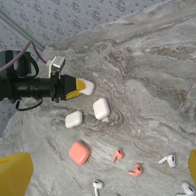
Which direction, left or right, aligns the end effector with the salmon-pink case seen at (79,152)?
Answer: For the salmon-pink case seen at (79,152), it's left.
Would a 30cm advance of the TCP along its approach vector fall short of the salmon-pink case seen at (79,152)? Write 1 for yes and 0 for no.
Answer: 0
